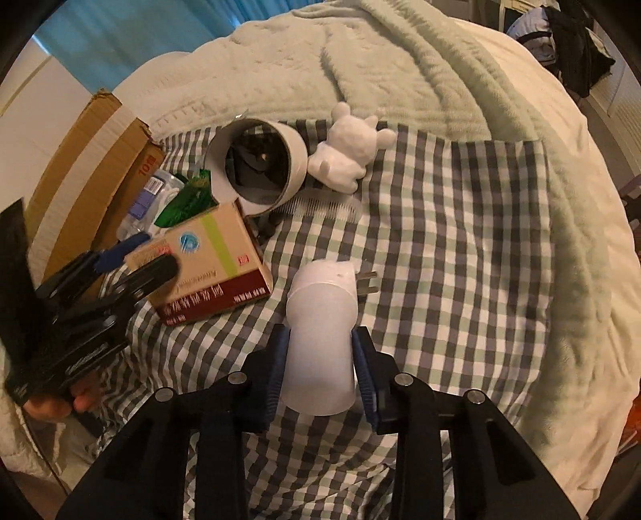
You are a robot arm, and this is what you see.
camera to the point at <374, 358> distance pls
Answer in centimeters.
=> 9.1 cm.
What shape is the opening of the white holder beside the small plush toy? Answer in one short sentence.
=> Its opening is round.
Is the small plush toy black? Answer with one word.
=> No
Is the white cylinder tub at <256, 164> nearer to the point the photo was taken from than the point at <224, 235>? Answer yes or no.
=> No.
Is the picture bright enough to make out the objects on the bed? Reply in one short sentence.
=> Yes, the objects are lit well enough to see clearly.
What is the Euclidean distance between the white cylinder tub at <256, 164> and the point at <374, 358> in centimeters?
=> 17.8 cm.
